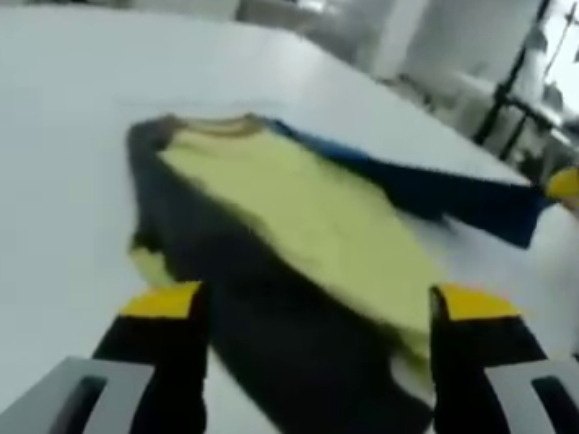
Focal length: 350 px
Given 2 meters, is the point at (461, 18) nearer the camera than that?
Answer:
No
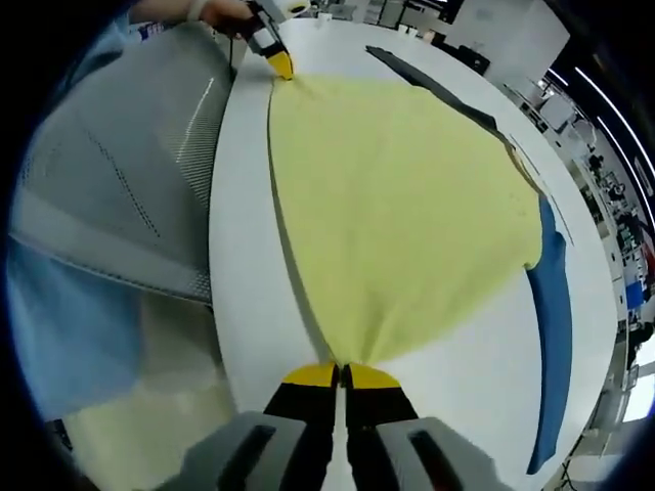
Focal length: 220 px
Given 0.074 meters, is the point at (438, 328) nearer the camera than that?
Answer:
No
